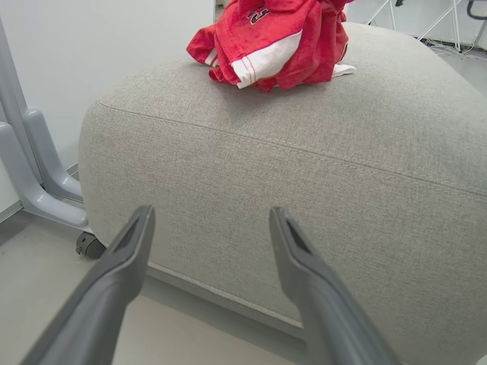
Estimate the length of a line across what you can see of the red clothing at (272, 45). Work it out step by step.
Real size ≈ 18.1 cm
Edge pixels: (188, 45), (346, 45)
Size in the image = 346 - 188 = 158 px
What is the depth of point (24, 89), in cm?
50.3
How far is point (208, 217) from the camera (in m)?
0.304
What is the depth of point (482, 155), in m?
0.236
